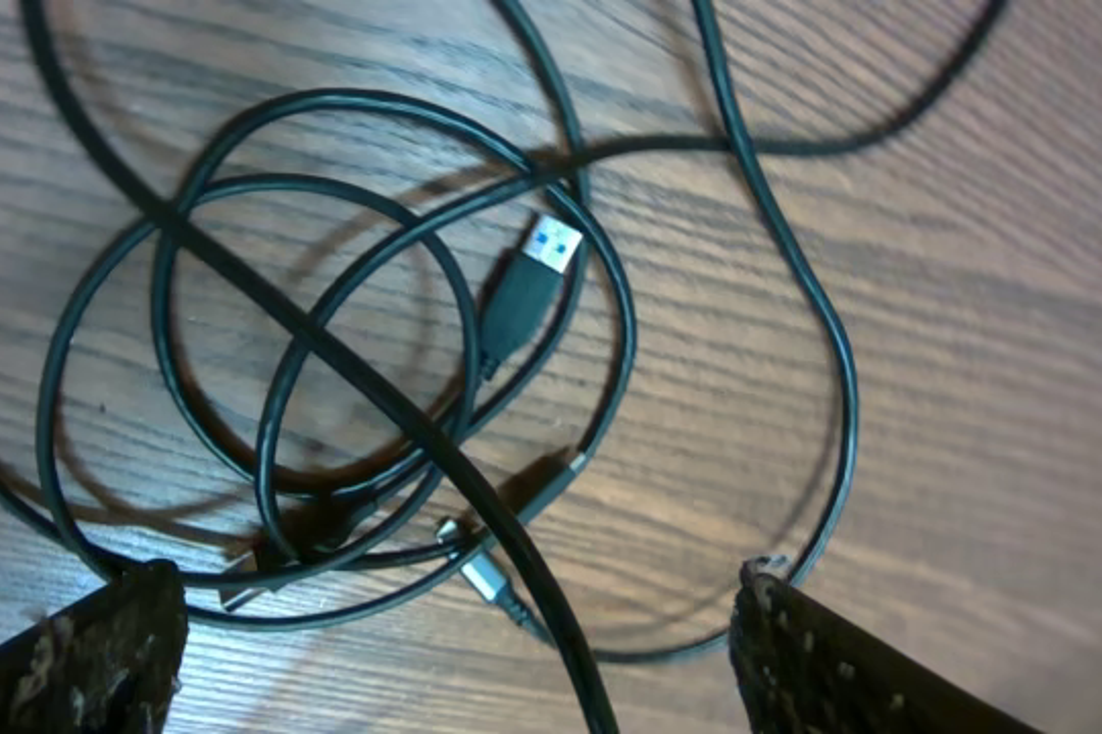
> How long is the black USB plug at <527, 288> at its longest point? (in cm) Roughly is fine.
5 centimeters
